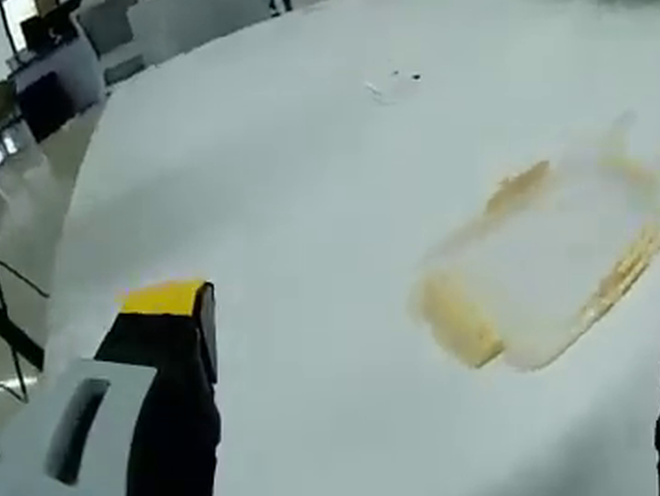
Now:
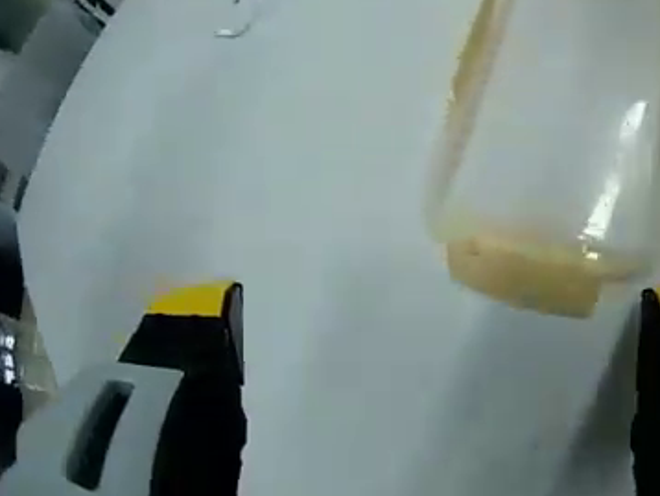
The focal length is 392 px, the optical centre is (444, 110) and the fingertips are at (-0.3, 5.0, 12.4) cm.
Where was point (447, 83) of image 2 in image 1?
[485, 199]
